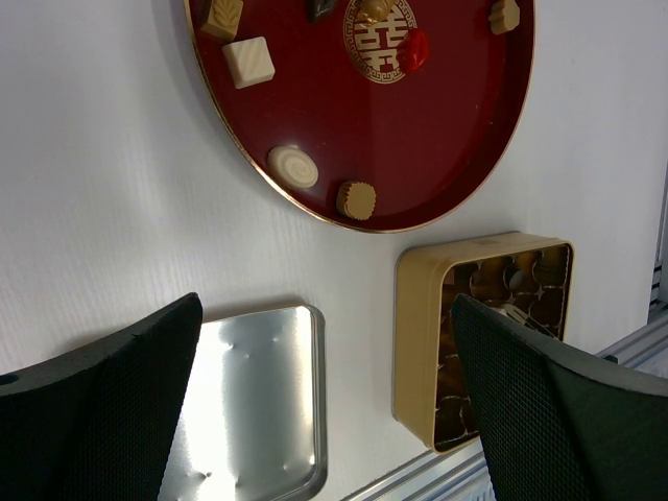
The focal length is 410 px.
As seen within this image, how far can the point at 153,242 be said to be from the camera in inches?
10.39

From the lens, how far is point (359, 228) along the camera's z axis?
0.309m

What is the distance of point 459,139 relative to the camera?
1.221 ft

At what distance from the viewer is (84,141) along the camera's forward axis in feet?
0.770

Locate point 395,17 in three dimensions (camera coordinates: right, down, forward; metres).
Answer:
(0.046, -0.182, 0.314)

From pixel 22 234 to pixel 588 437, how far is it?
275mm

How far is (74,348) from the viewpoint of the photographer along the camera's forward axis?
25.3 cm

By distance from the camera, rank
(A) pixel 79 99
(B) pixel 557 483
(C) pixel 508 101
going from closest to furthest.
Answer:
(B) pixel 557 483
(A) pixel 79 99
(C) pixel 508 101

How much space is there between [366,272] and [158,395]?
0.837 feet

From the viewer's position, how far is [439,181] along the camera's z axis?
36.9cm

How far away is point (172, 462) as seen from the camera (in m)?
0.298

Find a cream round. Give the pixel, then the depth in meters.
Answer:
[293, 166], 0.285 meters

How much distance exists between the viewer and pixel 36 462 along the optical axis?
0.217ft

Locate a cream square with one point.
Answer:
(248, 62)

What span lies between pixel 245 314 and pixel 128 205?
0.107 metres

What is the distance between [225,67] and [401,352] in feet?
0.900

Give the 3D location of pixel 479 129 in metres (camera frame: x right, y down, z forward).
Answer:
(0.135, -0.115, 0.381)

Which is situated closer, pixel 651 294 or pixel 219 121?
pixel 219 121
